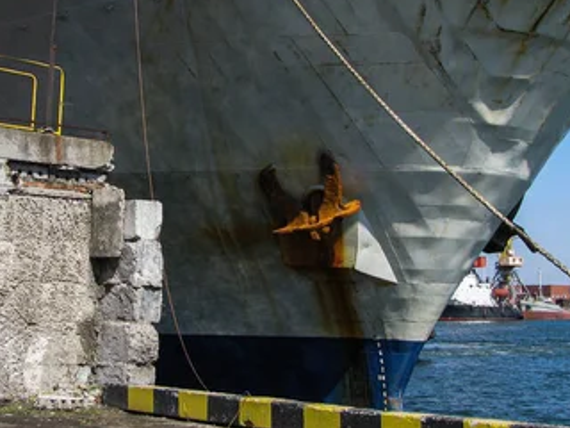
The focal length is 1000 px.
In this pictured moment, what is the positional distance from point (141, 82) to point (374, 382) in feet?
15.9

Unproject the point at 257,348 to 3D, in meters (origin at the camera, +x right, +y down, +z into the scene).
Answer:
(-0.37, 1.79, 13.37)

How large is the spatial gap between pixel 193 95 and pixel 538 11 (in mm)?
4202

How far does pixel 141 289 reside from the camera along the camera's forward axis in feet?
30.5

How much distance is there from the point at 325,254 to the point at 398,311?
47.6 inches

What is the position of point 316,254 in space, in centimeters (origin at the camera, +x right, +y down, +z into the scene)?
(38, 49, 1247)

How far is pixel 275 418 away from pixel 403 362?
15.9ft

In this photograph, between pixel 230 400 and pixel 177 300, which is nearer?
pixel 230 400

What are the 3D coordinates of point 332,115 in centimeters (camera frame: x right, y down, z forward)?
(56, -119, 1206)

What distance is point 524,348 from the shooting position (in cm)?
5587

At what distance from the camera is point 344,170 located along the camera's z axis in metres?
12.3

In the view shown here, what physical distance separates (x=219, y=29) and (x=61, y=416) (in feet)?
17.6

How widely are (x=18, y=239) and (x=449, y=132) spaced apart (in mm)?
5503

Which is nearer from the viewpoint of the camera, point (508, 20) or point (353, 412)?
point (353, 412)

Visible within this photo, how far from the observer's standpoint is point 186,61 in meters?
12.3

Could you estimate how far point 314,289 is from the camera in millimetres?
12791

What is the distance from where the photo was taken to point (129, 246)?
9.36 metres

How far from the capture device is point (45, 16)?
12855 mm

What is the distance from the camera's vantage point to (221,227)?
13.0 meters

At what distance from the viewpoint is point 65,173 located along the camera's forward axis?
9.46 meters

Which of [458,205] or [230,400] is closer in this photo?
[230,400]
